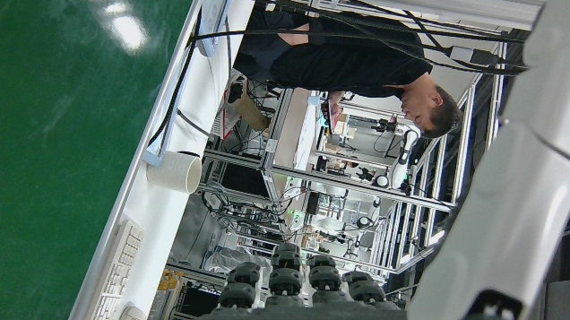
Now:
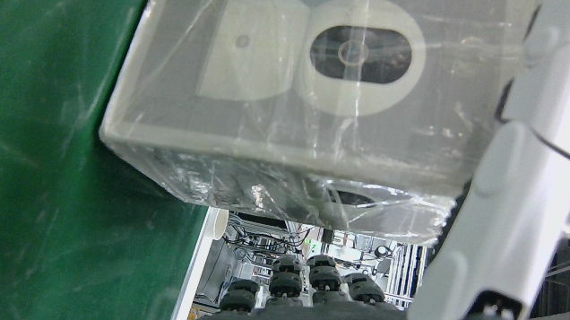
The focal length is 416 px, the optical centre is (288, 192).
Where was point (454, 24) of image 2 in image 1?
out of view
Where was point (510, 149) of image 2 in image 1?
moved
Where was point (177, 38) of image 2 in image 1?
out of view
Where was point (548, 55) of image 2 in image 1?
moved
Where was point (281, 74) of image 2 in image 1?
out of view
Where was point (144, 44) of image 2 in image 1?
out of view
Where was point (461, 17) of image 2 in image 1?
out of view
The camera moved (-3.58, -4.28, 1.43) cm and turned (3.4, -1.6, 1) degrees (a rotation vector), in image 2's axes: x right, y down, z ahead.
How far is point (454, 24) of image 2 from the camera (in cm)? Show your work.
Same point in image 1: out of view, so can't triangulate
Depth by eye: about 16.4 cm
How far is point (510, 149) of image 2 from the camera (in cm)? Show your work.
Same point in image 1: it moved, so can't triangulate
Depth by eye: about 9.5 cm
